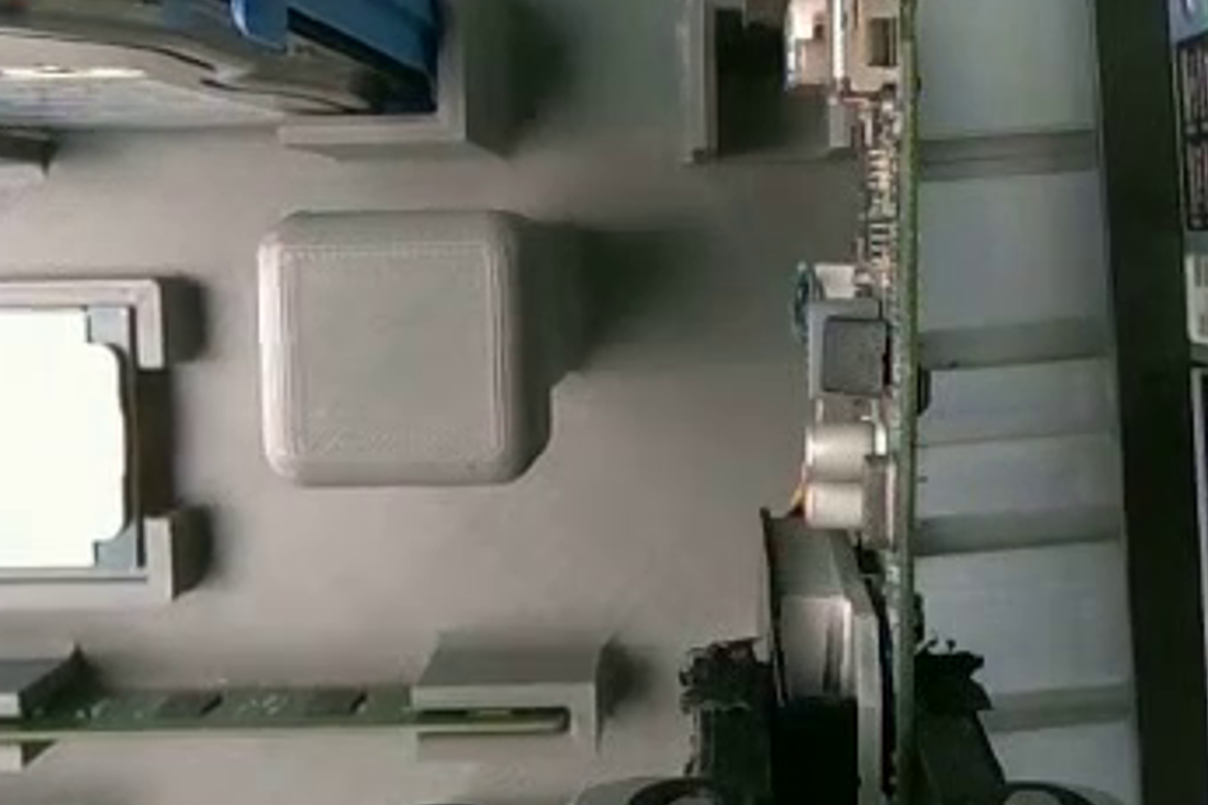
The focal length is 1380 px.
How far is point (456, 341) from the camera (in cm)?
14.3
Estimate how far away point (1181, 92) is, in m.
0.266
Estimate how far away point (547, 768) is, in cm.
28.7
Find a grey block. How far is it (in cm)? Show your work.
Position in the image: (404, 320)
Opposite edges: (264, 348), (558, 348)
Apparent span = 558 - 264 = 294 px
True span: about 3.1 cm
Distance = focal length * true span / apparent span = 1380 * 3.1 / 294 = 14.6 cm
